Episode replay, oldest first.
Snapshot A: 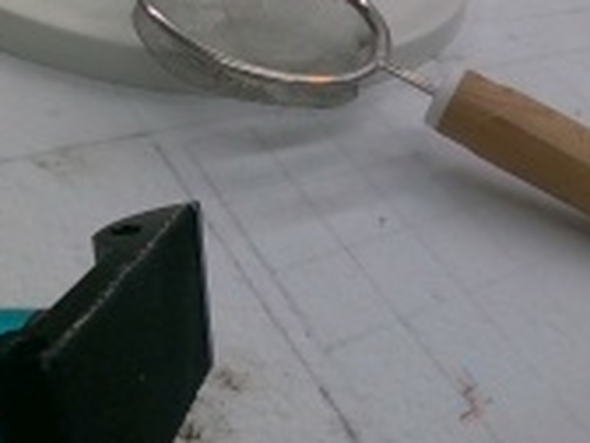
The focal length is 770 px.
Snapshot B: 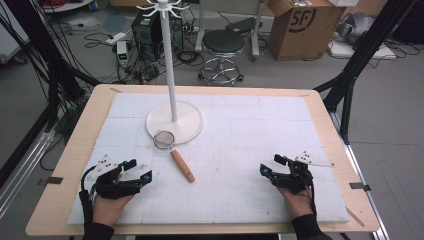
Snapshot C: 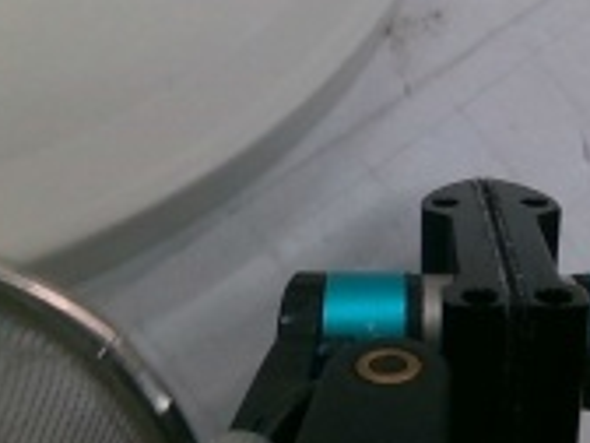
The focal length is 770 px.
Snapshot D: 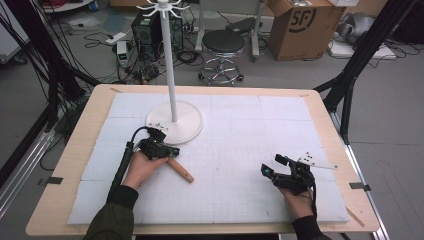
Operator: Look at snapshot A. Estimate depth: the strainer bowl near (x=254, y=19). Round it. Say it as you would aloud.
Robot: twenty-three centimetres
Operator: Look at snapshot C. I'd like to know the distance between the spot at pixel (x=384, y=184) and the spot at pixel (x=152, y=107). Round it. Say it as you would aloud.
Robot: four centimetres
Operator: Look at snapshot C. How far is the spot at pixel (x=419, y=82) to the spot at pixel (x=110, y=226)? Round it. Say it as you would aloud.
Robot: five centimetres
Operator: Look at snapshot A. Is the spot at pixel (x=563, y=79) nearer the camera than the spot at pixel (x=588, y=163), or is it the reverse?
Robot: the spot at pixel (x=588, y=163)
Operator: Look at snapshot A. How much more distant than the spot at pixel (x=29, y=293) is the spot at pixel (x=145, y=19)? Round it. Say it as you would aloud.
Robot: three centimetres
